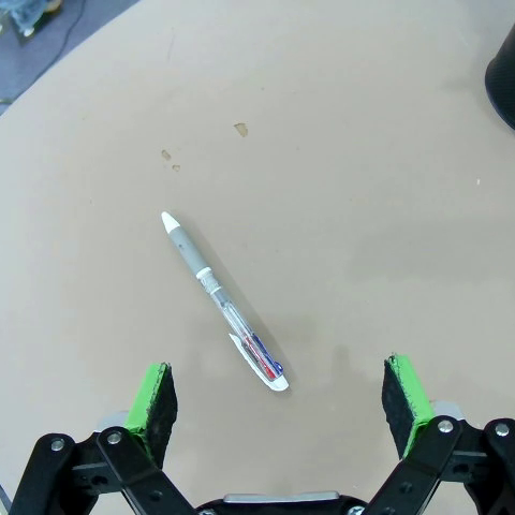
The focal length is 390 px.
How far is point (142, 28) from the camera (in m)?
0.287
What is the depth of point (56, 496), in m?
0.075
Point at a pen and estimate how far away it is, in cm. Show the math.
Pixel: (246, 338)
Edges: (162, 220), (282, 389)
Apparent size = √((282 - 162)² + (389 - 220)²) = 207 px
Physical size ≈ 13.6 cm
Depth = focal length · physical size / apparent size = 390 · 13.6 / 207 = 25.6 cm
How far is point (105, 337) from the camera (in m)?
0.260
